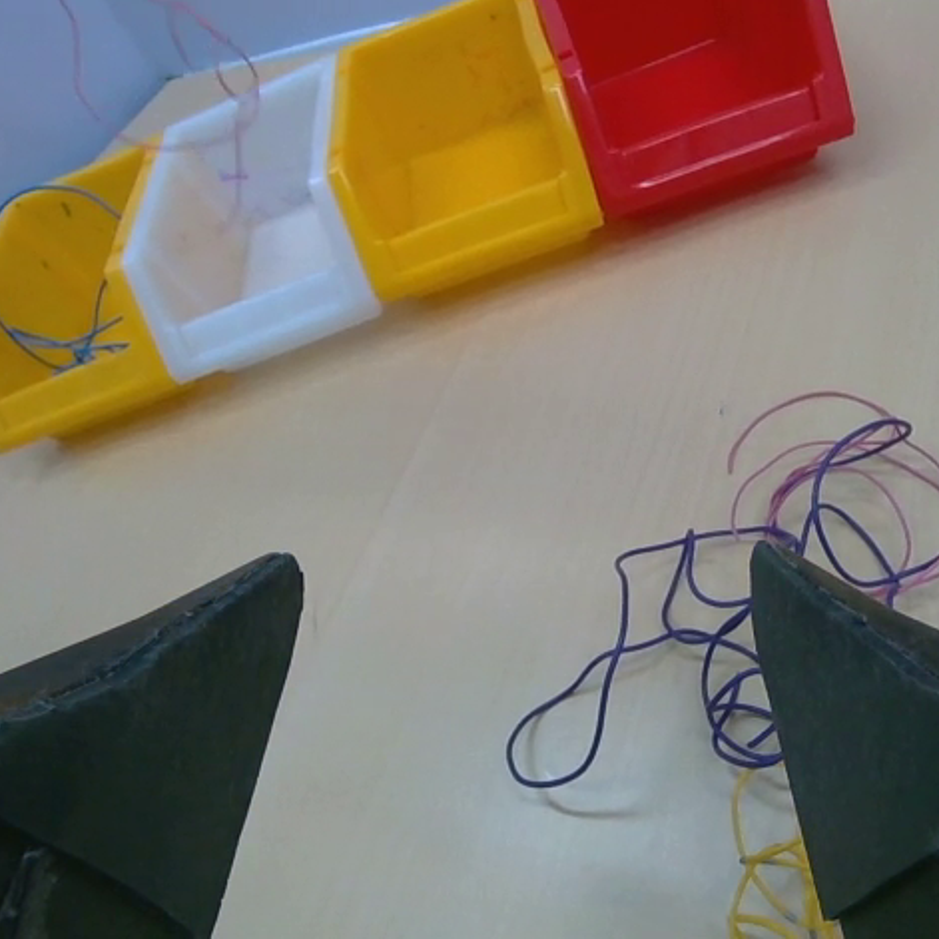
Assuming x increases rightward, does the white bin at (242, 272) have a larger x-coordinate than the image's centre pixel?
no
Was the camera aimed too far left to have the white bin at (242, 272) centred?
no
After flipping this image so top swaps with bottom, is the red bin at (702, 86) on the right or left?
right
